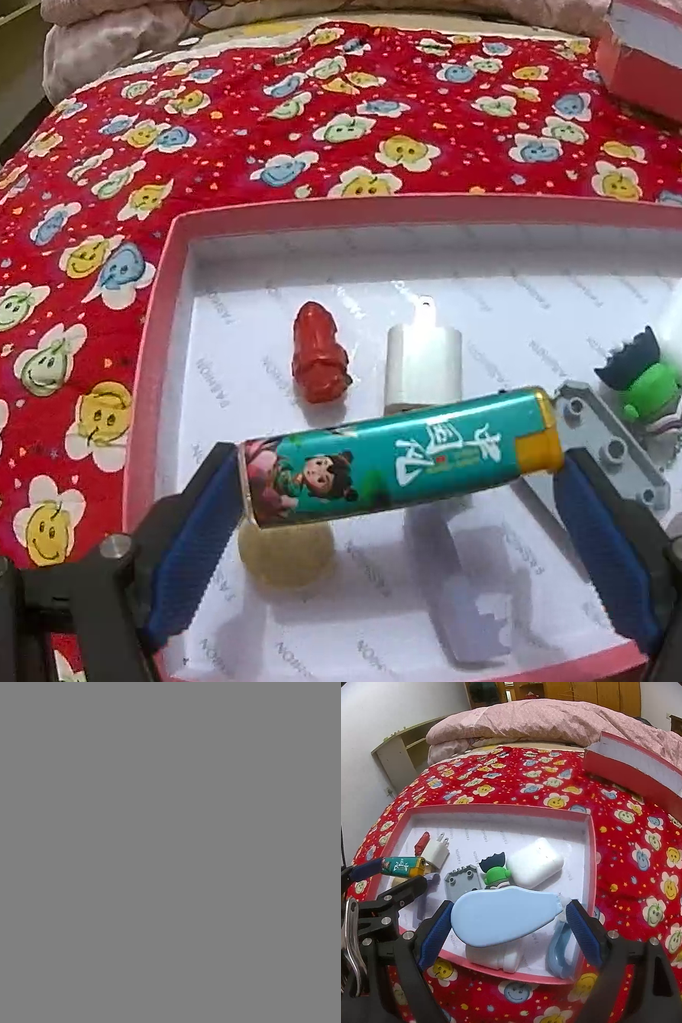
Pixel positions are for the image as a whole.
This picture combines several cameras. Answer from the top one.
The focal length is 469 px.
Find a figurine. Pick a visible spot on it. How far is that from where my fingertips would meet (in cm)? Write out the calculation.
Where the fingertips would meet: pixel (397, 449), depth ≈ 13.1 cm
Figurine: pixel (320, 351), depth ≈ 16.0 cm
Ahead = object depth - fingertip depth = 16.0 - 13.1 = 2.9 cm
Right of the fingertips ≈ -2.7 cm
Down from the fingertips ≈ -2.6 cm
Distance = √(ahead² + right² + down²) = √(2.9² + (-2.7)² + (-2.6)²) = 4.7 cm
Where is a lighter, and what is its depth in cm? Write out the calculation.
Pixel: (403, 465)
Edge pixels: (390, 415), (407, 506)
Span in pixels = √((407 - 390)² + (506 - 415)²) = 93 px
True span ≈ 2.2 cm
Distance from the camera = focal length · true span / span in pixels = 469 · 2.2 / 93 = 11.1 cm
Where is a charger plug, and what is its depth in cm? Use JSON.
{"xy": [424, 360], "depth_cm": 15.1}
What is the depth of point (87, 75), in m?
0.510
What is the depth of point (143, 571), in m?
0.065
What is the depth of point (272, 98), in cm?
32.4
